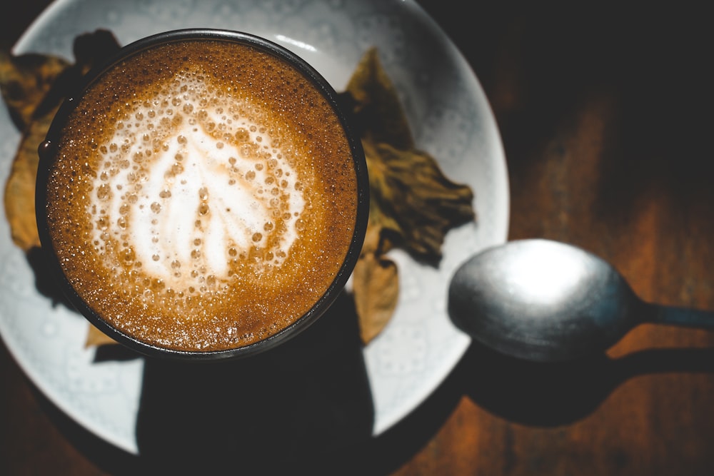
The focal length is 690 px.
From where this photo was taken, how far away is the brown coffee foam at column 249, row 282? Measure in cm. Around 17.1cm.
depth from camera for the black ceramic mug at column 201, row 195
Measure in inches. Around 6.8in.
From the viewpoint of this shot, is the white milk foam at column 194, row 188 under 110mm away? No.
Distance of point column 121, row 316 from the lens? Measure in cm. Around 16.8cm.
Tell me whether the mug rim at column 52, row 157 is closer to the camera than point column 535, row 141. Yes.
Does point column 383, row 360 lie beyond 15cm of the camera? Yes.
